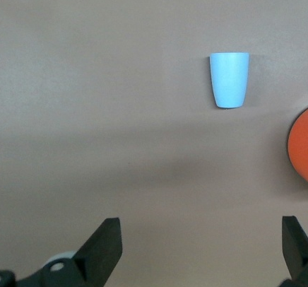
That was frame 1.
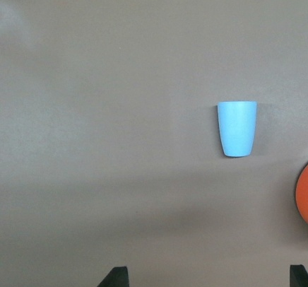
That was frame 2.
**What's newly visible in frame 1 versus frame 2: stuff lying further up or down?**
down

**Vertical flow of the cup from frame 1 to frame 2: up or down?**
down

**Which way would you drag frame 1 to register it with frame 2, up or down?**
down

